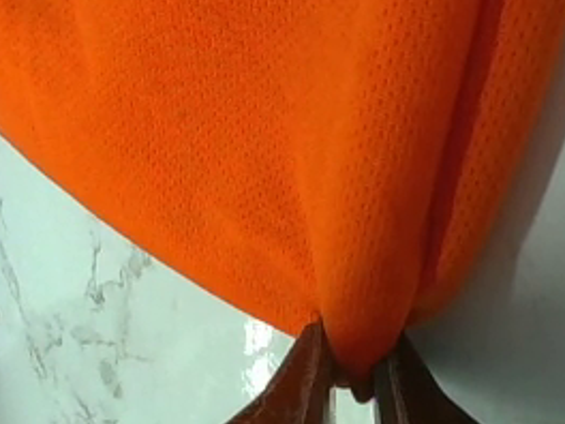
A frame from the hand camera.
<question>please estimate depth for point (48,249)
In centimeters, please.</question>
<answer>Around 26.9 centimeters.</answer>
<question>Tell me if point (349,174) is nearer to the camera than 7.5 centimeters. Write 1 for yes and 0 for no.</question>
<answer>0</answer>
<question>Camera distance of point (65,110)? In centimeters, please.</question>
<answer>Around 18.2 centimeters.</answer>
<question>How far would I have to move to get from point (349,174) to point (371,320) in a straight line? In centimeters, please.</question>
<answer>Around 2.5 centimeters.</answer>
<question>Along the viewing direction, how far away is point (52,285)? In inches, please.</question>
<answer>Around 10.8 inches.</answer>
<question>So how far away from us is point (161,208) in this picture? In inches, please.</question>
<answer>Around 6.8 inches.</answer>
